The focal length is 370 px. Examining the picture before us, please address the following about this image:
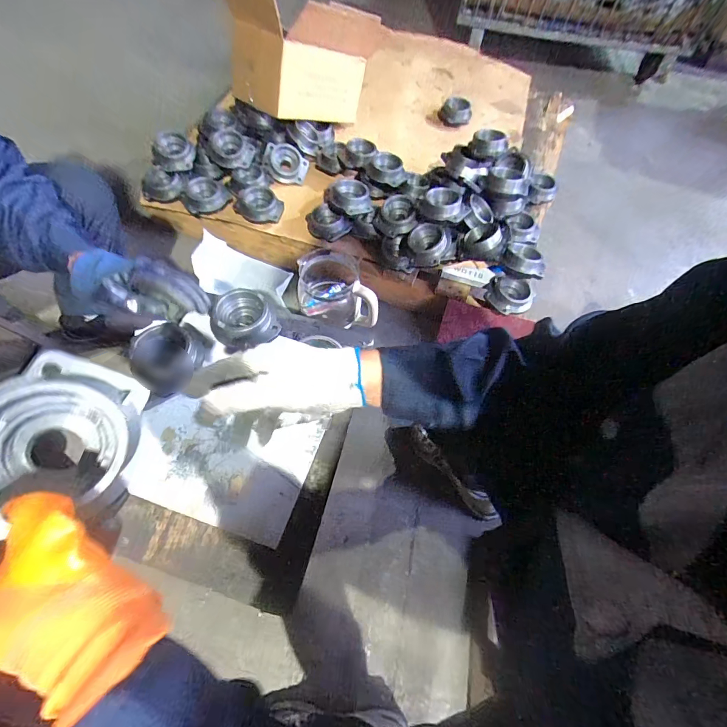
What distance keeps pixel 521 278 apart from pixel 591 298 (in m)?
0.44

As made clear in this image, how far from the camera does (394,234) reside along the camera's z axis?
36.03 inches

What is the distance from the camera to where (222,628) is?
2.159 ft

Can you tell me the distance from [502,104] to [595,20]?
24.35 inches

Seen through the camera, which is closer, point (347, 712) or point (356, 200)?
point (347, 712)

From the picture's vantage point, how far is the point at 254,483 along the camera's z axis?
51.4 centimetres

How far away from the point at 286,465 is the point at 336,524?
0.935ft

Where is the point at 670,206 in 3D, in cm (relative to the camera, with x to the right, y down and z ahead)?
(118.5, -60.7, 144.5)

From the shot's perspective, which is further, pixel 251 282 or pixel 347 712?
pixel 251 282

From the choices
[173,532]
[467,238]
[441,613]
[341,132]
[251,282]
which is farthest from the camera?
[341,132]

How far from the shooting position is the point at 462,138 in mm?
1361

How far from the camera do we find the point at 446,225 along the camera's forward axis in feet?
2.78

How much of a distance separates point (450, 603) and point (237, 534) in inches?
17.33

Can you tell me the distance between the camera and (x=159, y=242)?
44.79 inches

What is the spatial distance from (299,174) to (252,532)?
39.09 inches

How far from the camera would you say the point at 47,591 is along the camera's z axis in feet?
0.62

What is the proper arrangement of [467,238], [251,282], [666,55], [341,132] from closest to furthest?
[467,238] → [251,282] → [341,132] → [666,55]

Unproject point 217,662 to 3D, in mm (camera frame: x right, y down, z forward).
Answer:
(-246, 505, 631)

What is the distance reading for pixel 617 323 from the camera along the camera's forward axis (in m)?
0.29

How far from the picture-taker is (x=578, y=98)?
1.53 meters

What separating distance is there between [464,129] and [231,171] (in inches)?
32.18

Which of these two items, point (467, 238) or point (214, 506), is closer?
point (214, 506)

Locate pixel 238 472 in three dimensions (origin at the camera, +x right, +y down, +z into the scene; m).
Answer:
(-0.173, 0.151, 0.519)
